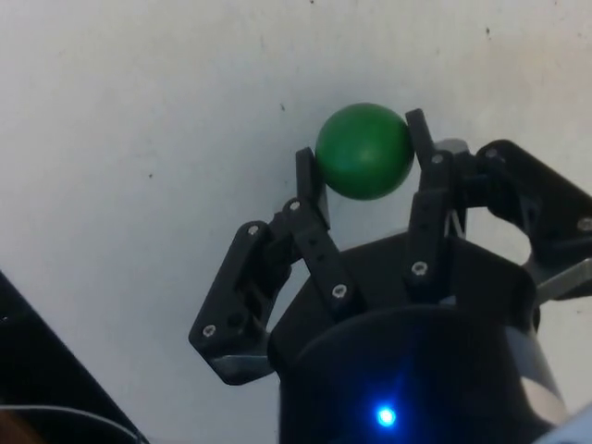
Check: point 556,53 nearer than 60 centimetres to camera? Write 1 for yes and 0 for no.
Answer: 1
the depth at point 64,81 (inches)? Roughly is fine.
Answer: 14 inches
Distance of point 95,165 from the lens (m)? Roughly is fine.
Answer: 0.40 metres
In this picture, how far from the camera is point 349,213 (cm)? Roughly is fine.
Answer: 39 centimetres
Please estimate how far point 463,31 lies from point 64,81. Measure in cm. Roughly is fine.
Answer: 24 centimetres
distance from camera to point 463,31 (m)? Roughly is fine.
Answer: 0.31 metres
